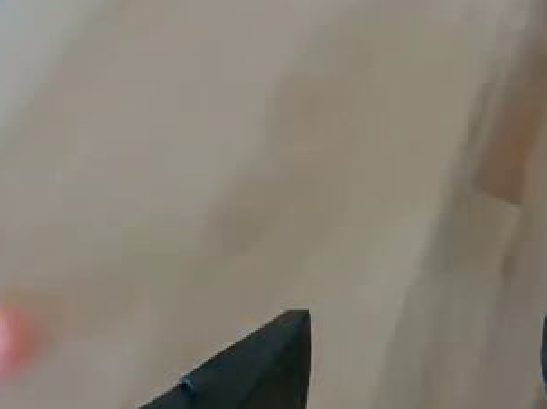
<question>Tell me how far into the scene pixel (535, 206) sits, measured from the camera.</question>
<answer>0.380 m</answer>
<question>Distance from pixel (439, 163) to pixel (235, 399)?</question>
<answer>0.180 m</answer>
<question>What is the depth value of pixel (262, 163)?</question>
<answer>0.231 m</answer>
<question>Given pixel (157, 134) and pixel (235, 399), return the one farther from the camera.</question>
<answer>pixel (157, 134)</answer>
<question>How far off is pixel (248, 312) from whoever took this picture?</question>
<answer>0.210 m</answer>
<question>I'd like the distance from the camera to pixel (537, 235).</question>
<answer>0.373 m</answer>
